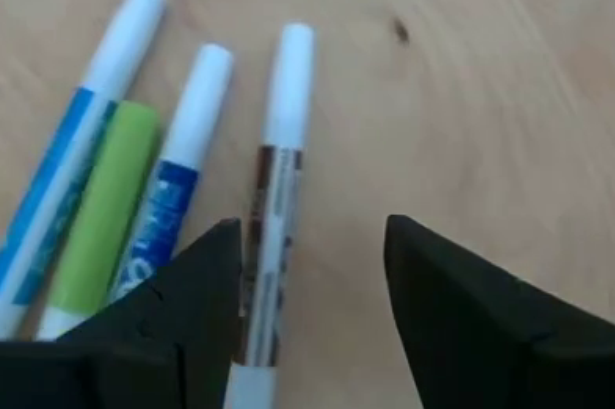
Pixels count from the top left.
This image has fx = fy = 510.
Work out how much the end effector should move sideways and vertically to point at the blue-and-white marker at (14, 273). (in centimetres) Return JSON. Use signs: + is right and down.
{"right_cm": -6.3, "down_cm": 0.8}
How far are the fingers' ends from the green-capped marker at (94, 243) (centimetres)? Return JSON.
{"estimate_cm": 4.7}
